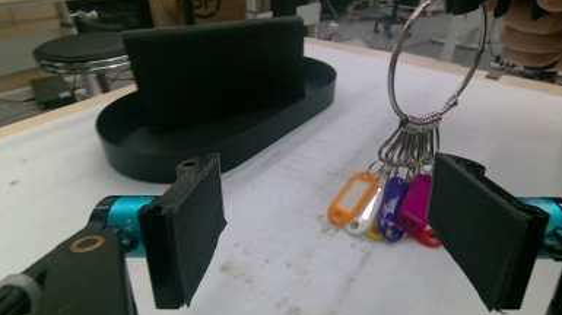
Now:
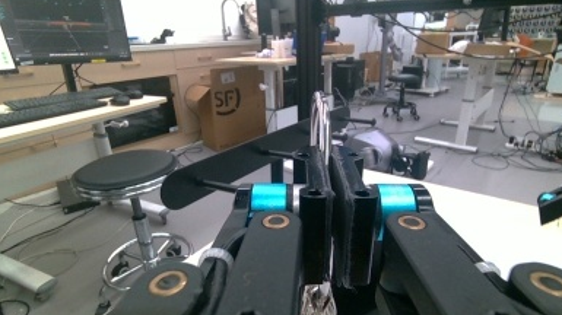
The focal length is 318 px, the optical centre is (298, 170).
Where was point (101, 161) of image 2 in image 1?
[65, 38]
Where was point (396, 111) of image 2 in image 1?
[387, 27]
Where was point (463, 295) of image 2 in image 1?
on the gripper
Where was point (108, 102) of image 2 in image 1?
out of view
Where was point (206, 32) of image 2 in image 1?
out of view
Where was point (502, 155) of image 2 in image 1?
hidden
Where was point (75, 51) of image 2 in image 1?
out of view
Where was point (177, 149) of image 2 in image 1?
hidden
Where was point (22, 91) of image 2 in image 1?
out of view
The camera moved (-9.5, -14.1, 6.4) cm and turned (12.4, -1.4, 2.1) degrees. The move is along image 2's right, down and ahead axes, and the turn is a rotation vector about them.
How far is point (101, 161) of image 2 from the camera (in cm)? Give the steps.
Match in image 1: (65, 38)
Lens distortion: small
Corrected for the turn = (65, 38) rotated by (-12.4, 1.4, -2.1) degrees = (87, 122)
Parallax in y = 122 - 161 = -39 px
Pixels from centre = 122 - 170 = -48 px
Depth = (focal length * move down - pixels from centre * move ahead) / parallax = (318 * (-14.1) - (-48) * 6.4) / (-39) = (-4483.8 - (-307.2)) / (-39) = -4176.6 / (-39) = 107.1 cm
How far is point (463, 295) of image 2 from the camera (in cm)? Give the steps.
Match in image 1: it moves with the camera, so can't triangulate
Estimated depth ~ 5.2 cm
